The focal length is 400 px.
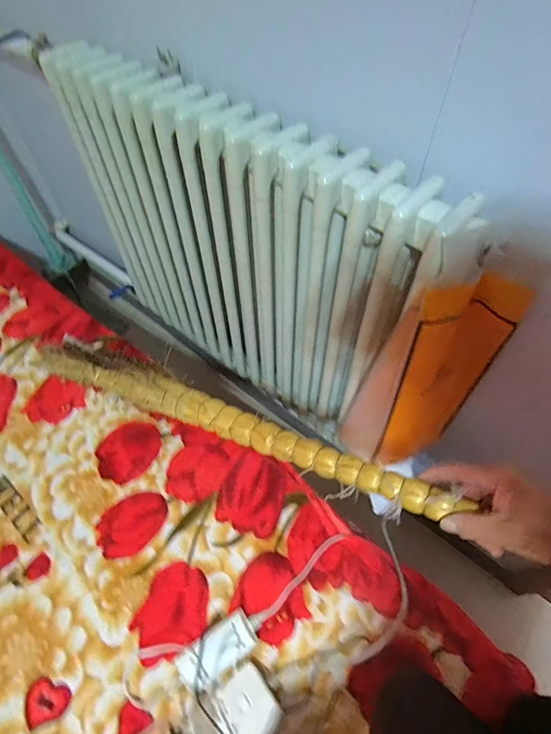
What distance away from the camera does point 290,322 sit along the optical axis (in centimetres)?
75.9

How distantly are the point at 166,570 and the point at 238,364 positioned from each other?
1.596ft

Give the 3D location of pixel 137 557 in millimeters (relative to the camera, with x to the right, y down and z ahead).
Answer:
(-254, 350, 734)

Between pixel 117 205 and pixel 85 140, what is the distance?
5.19 inches

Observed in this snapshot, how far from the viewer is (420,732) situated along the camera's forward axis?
508 mm

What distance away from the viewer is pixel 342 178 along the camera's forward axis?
473 millimetres

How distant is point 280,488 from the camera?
771mm

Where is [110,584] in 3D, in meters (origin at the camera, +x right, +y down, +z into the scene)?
(-0.293, 0.388, 0.712)

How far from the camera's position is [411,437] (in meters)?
0.688

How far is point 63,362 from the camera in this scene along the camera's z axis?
590 mm

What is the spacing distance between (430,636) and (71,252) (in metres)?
1.578

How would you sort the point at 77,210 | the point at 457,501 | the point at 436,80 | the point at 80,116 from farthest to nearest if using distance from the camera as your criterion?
1. the point at 77,210
2. the point at 80,116
3. the point at 436,80
4. the point at 457,501

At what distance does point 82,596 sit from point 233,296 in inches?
24.33

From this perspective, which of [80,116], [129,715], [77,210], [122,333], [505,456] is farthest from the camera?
[122,333]

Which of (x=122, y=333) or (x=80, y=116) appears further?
(x=122, y=333)

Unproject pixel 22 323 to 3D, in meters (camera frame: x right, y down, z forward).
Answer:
(-0.641, -0.109, 1.014)

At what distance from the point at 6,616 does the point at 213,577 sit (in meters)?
0.366

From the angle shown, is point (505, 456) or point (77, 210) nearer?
point (505, 456)

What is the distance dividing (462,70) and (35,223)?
1480 millimetres

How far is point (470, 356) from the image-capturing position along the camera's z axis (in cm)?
56.1

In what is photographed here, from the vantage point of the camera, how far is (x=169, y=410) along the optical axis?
0.581 m

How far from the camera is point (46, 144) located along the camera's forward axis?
4.386ft

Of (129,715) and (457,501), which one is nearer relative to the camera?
(457,501)
